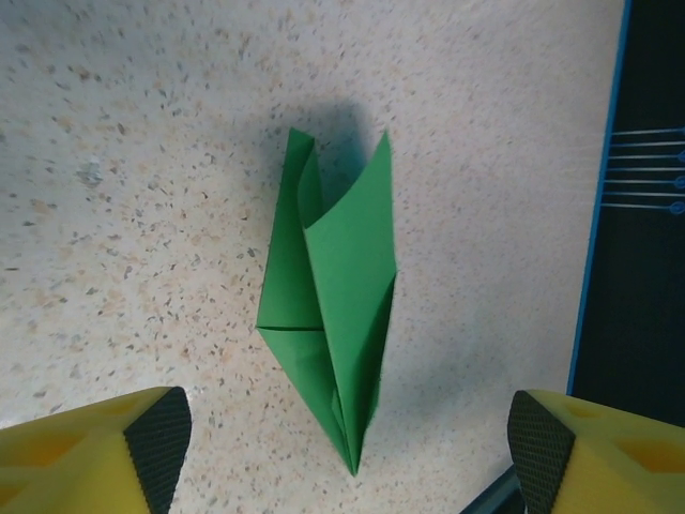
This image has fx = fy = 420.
> gap between jaw tips and the green paper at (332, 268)?
a) 3.8cm
b) 10.1cm
c) 16.6cm
d) 6.2cm
b)
